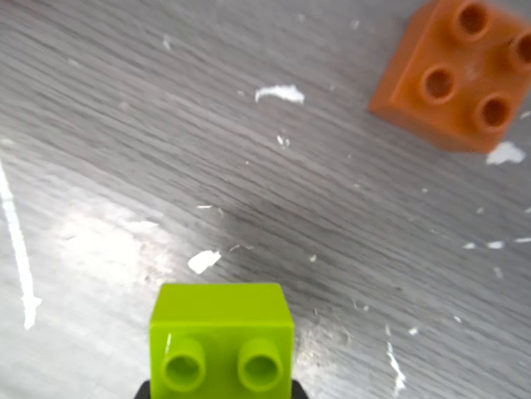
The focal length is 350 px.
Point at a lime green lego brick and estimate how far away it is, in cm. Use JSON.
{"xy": [219, 328], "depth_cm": 7.3}
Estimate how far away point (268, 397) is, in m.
0.074
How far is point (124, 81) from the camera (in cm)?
12.0
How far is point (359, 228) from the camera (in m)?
0.120
